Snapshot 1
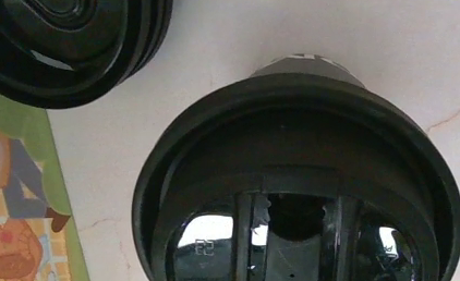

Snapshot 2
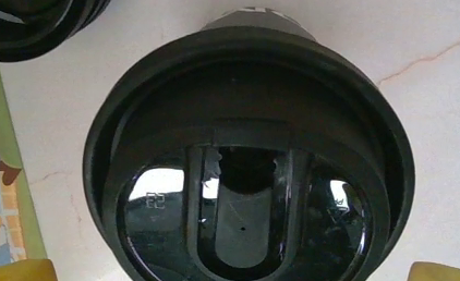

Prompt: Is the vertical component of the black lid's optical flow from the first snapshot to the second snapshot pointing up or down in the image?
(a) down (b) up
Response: (b) up

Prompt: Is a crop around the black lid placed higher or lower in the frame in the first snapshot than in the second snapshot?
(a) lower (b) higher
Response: (a) lower

